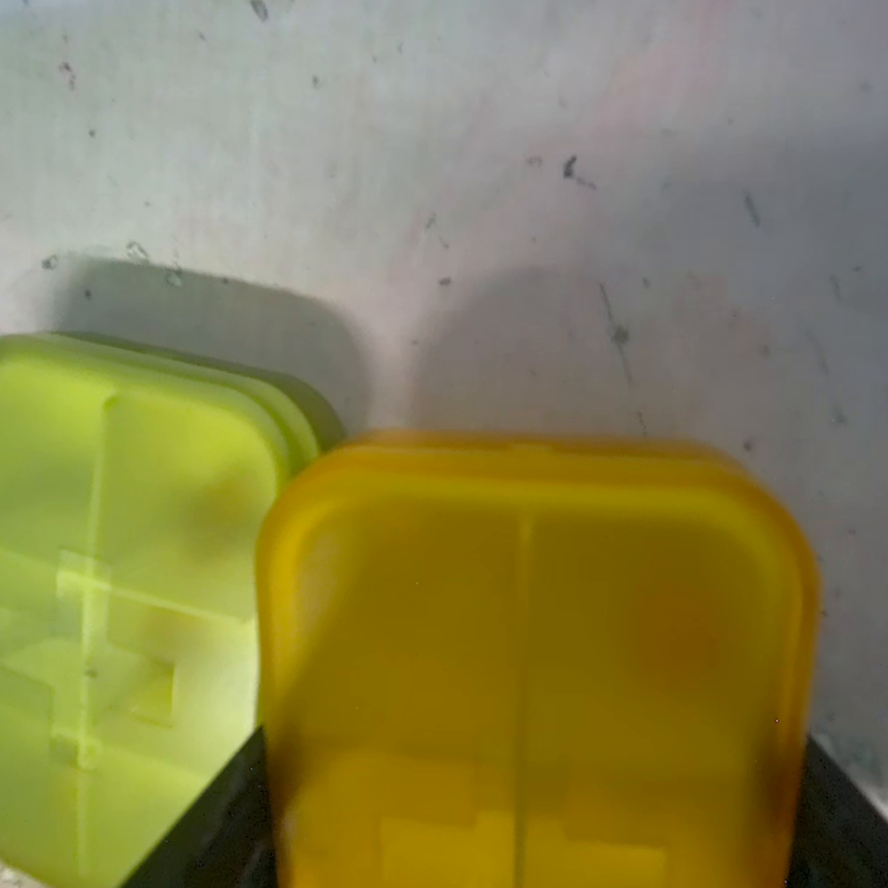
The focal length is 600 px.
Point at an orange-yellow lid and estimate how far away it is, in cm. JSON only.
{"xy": [443, 715], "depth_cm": 7.8}
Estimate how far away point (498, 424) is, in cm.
10.6
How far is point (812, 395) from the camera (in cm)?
9.5
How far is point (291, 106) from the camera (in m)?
0.108
